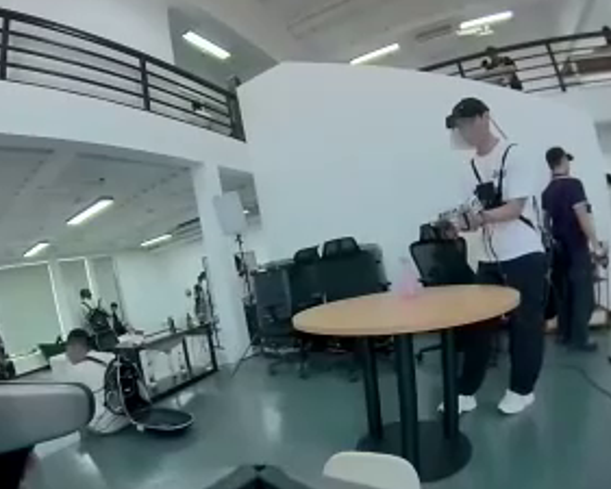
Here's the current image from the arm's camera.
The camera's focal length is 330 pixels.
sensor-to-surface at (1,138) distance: 1.88 meters
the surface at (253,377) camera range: 2.88 meters
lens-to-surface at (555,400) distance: 1.57 meters
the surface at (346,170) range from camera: 3.86 meters
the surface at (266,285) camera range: 3.47 meters
